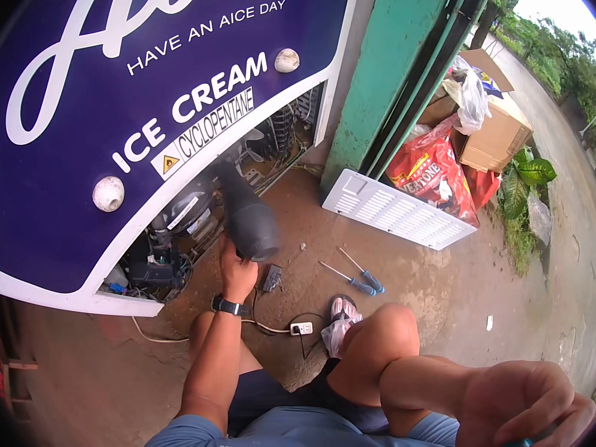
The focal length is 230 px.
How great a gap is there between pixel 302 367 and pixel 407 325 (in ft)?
1.805

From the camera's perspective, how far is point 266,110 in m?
0.343

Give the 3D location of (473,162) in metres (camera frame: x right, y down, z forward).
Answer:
(0.695, -0.242, 0.690)

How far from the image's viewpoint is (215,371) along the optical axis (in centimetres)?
32.5

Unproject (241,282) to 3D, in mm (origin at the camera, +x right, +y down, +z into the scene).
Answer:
(-106, 109, 408)

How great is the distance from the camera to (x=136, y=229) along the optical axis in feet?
0.851

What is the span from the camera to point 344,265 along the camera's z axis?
2.876 ft

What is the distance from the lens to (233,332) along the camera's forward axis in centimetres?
38.1

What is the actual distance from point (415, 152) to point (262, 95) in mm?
475

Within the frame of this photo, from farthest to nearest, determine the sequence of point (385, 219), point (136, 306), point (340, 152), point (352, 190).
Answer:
1. point (385, 219)
2. point (352, 190)
3. point (340, 152)
4. point (136, 306)

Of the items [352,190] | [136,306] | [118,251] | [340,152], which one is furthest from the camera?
[352,190]

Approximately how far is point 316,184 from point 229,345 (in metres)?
0.720

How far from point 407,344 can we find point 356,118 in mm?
530

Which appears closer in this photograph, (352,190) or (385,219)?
(352,190)

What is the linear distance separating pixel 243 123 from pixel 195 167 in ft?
0.326

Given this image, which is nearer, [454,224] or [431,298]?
[454,224]

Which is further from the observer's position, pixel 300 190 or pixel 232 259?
pixel 300 190

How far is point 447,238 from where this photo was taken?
86.2 cm

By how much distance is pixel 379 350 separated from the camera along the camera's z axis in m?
0.344

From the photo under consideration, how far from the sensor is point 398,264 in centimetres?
91.5

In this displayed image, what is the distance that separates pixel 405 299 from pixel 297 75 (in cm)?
90.5

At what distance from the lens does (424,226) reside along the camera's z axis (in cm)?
82.3

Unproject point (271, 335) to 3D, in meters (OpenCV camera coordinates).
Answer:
(-0.099, 0.407, 0.760)
